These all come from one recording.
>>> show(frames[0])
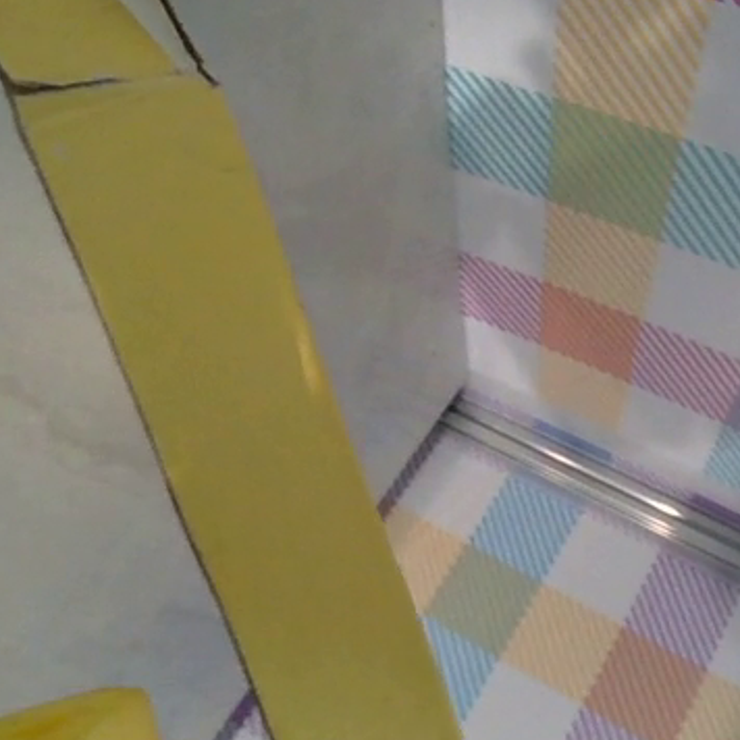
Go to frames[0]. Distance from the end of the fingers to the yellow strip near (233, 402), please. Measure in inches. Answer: around 1.8in
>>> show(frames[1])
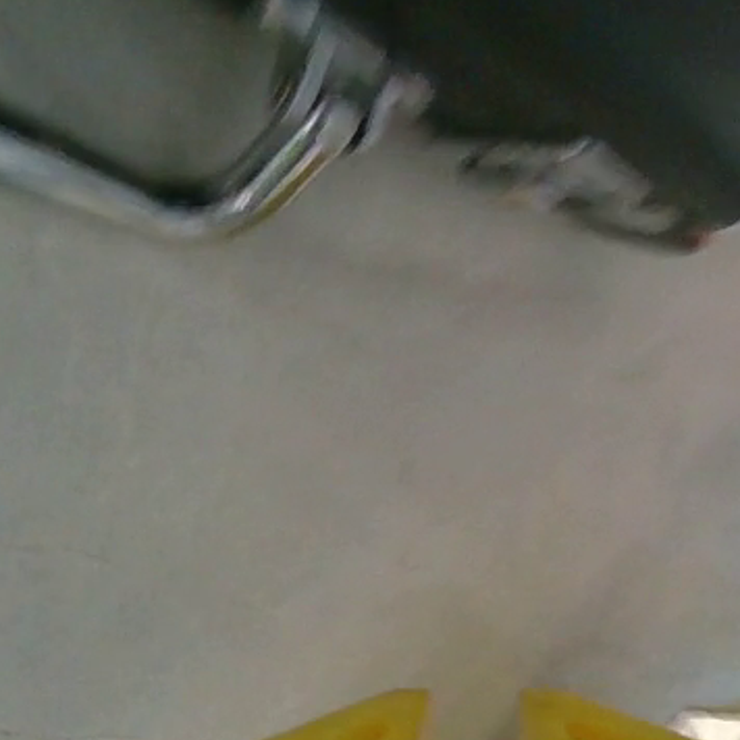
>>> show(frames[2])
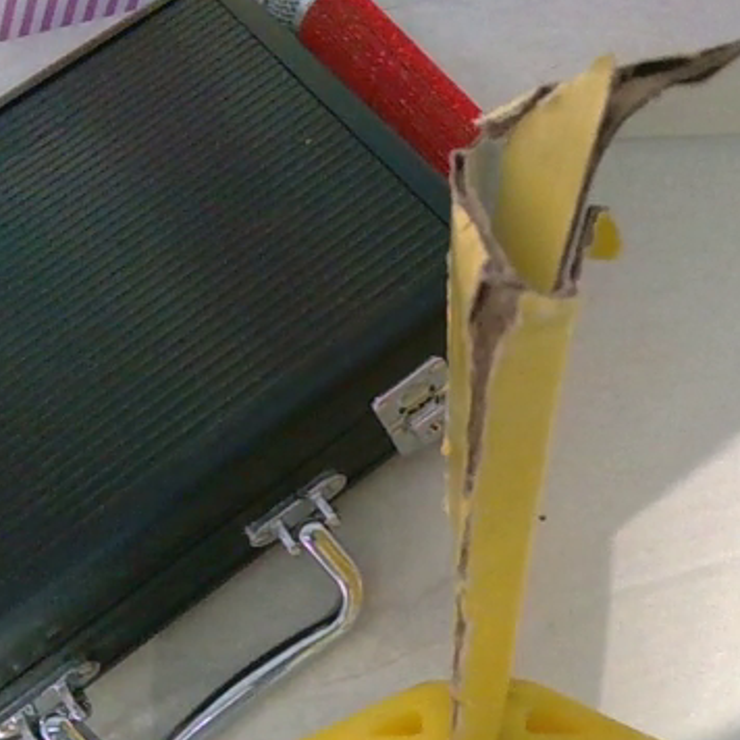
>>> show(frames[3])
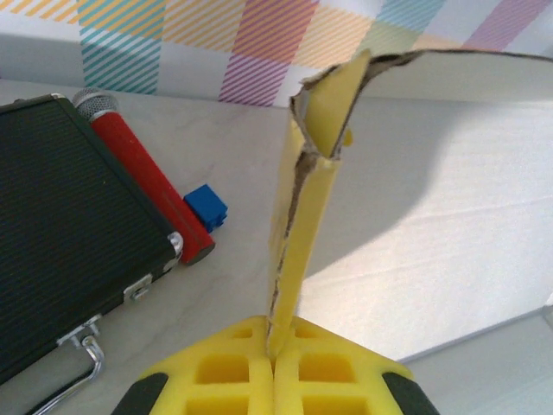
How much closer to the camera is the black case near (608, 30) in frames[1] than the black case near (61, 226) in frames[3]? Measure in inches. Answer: 5.6in
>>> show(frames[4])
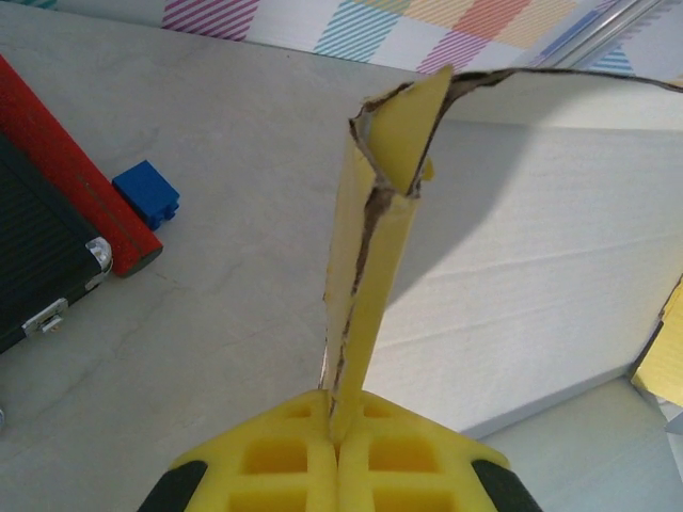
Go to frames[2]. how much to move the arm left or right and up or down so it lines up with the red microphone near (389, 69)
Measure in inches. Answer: left by 1.2in, up by 2.3in
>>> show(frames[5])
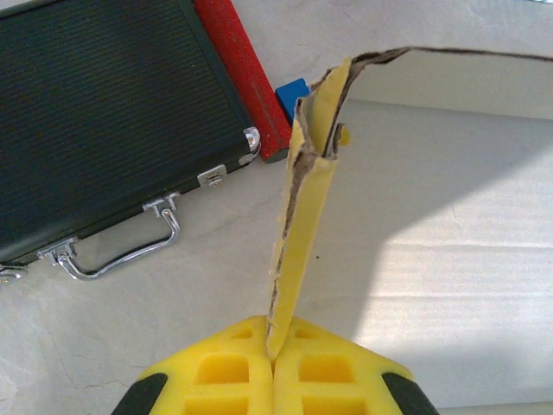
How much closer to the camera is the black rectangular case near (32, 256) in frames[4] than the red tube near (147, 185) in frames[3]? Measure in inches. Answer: 4.2in
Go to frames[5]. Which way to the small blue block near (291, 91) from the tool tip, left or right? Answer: right
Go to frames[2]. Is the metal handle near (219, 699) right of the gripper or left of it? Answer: left
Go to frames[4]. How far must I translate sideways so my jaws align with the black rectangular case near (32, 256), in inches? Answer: left by 6.8in
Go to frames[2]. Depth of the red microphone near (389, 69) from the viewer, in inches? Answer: around 12.5in
